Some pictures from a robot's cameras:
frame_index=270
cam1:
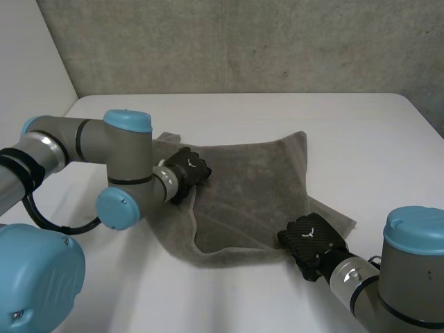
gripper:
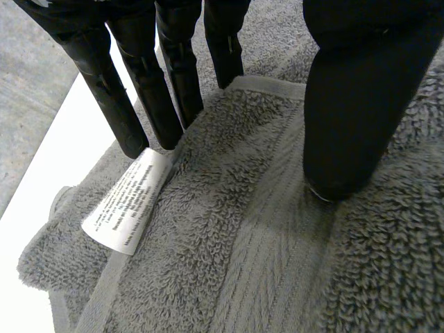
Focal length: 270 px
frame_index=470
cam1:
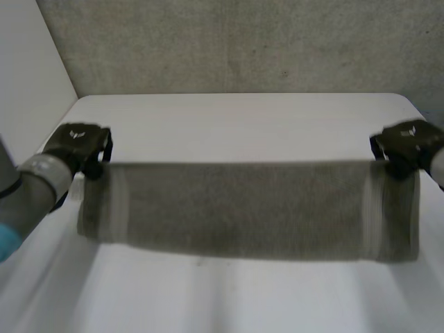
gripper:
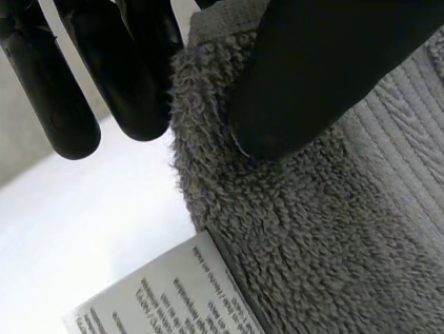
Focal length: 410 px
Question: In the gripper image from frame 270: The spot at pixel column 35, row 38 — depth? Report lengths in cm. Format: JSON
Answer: {"result_cm": 47.3}

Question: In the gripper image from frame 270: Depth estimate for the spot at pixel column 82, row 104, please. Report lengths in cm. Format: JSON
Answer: {"result_cm": 42.9}

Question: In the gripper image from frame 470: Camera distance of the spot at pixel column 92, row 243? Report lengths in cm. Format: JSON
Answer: {"result_cm": 37.8}

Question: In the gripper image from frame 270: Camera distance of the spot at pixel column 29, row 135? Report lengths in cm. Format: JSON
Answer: {"result_cm": 47.3}

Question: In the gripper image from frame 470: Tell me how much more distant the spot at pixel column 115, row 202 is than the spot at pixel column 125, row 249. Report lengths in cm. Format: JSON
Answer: {"result_cm": 7.2}

